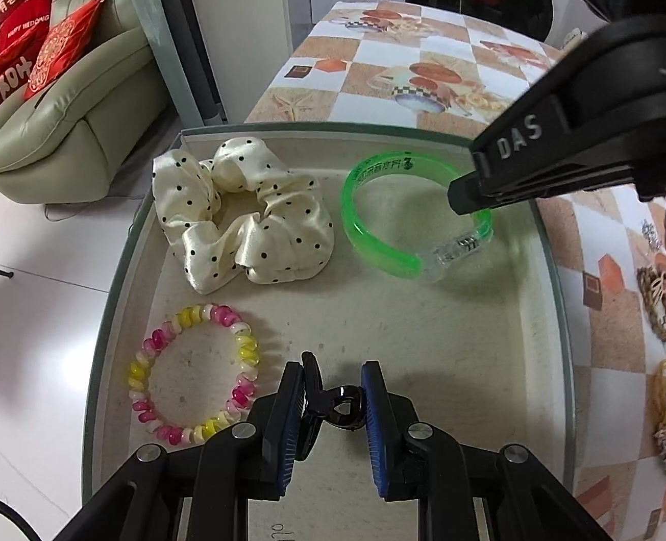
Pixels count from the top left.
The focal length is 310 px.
Say whether the shallow beige tray at (557, 298) is located less than 0.2 metres from the camera that shot this. (Y/N)
Answer: Y
Which is the far one, the small black hair clip at (335, 400) or the surface at (441, 459)?
Answer: small black hair clip at (335, 400)
Camera-to-surface at (144, 526) range in meters? Digits only.
Answer: 0.037
Give me the depth of the surface at (529, 483). Give it in meters. Digits only.
Answer: 0.048
So which is further, the surface at (522, 305) or the surface at (96, 427)?
Answer: surface at (522, 305)
Please tell me the depth of the surface at (312, 515) as seen from the camera. Give it in meters. Digits only.
Answer: 0.107
